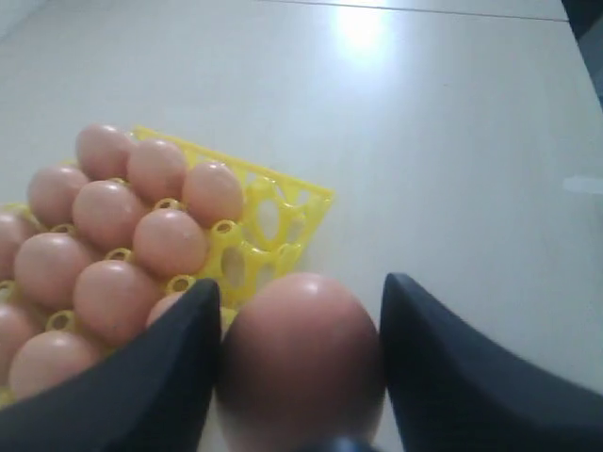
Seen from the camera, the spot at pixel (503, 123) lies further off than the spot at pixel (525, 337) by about 0.152 meters.
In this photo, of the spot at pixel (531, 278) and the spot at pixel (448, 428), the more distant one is the spot at pixel (531, 278).
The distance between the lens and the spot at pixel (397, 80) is 0.519 meters.
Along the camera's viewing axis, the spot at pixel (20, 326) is 0.212 meters out.
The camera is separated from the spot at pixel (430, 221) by 0.385 meters.
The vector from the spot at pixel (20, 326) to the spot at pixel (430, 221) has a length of 0.294 meters.
